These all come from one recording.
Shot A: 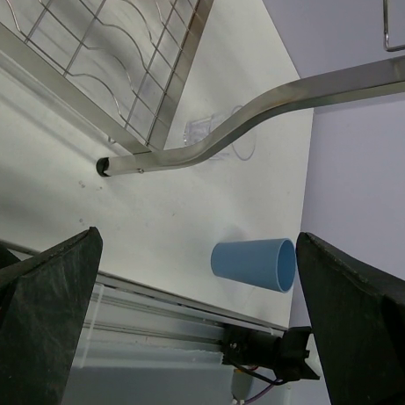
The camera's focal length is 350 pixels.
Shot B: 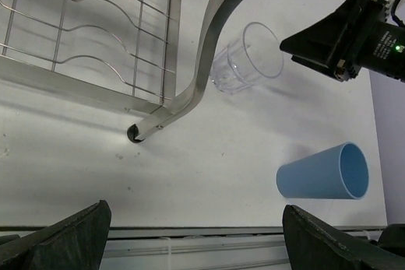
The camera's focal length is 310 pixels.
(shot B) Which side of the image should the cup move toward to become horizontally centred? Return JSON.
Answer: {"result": "left"}
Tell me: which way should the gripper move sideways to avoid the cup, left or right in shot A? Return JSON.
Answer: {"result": "left"}
